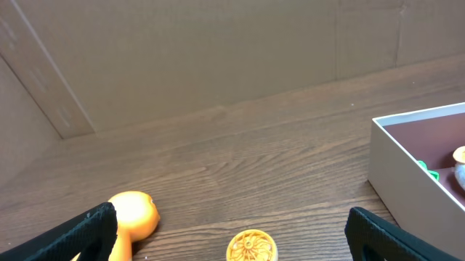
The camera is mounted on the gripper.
Pushing the orange toy located at (138, 217) over toward the yellow disc located at (252, 245): left or right, camera view?
Options: right | left
right
If a laser pointer's dot moved from the orange toy located at (138, 217) to the yellow disc located at (252, 245) on a screen displaying this picture, would it travel left or right?
Options: left | right
right
